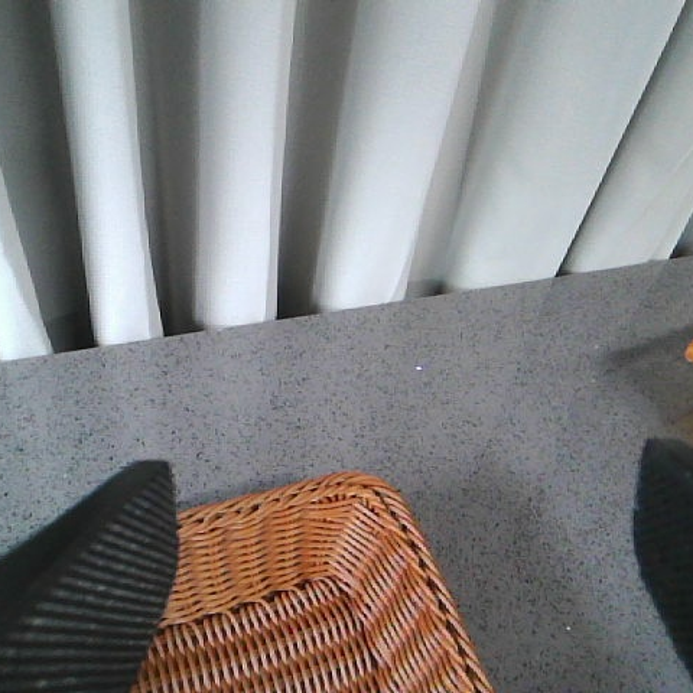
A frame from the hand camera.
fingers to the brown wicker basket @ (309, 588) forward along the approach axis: 25.1 centimeters
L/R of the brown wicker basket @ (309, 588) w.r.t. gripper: left
